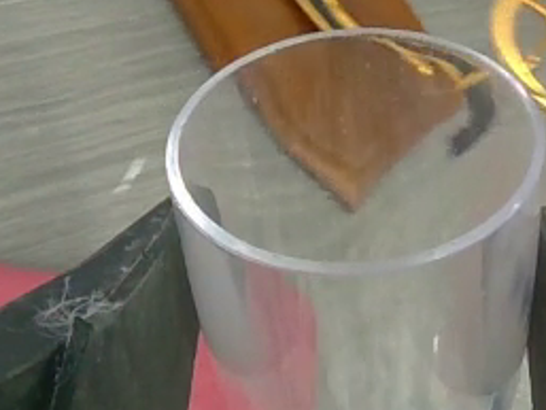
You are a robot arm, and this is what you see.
Input: Can you tell how far the spot at pixel 364,107 is from the camera (cm)?
Output: 15.3
Input: What is the depth value of the spot at pixel 513,285 (cm)?
Output: 11.9
Input: What's the spatial distance between the spot at pixel 362,368 and the spot at pixel 289,1 (cm)?
Output: 40.5
Input: need distance the spot at pixel 513,285 to the spot at pixel 35,86
Measure in cm.
Output: 38.5
Input: Who is nearer to the camera, the spot at pixel 35,86 or the spot at pixel 362,368?
Output: spot at pixel 362,368
